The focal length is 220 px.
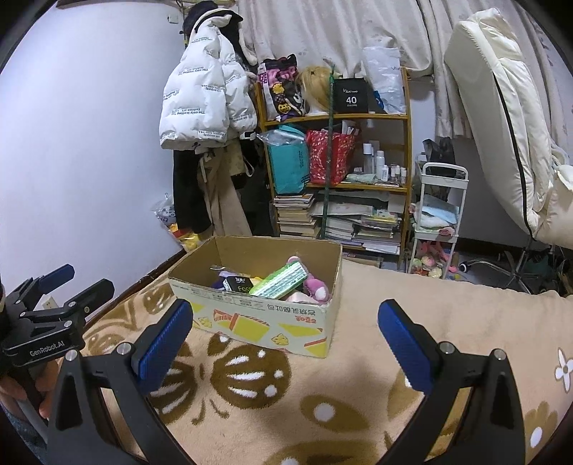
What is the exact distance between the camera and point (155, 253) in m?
1.18

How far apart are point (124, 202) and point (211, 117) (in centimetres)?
68.8

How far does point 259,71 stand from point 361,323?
3.508 feet

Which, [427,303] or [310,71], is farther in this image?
[310,71]

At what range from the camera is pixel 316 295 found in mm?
311

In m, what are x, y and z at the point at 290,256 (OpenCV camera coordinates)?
(0.008, 0.032, 0.377)

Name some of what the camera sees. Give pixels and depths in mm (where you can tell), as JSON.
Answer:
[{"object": "white cart", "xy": [437, 215], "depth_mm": 733}, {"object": "black pack", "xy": [238, 284], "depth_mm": 324}, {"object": "plush", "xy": [317, 288], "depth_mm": 315}, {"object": "cream folded mattress", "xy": [501, 118]}, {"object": "tissue pack", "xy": [281, 281], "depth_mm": 264}]

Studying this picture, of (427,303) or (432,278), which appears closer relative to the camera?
(427,303)

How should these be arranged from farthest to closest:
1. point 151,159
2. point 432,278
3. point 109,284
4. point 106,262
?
point 151,159 → point 106,262 → point 432,278 → point 109,284

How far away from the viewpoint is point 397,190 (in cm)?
86.4

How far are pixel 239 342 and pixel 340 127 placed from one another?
89.9 centimetres

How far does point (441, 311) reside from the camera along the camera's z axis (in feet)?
1.00

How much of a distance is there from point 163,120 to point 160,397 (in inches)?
34.88

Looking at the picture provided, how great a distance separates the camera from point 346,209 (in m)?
1.05

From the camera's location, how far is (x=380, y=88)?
2.328 feet

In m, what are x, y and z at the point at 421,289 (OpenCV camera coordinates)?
(0.264, 0.101, 0.364)

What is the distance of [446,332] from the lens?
0.861 ft

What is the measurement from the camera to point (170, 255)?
4.207ft
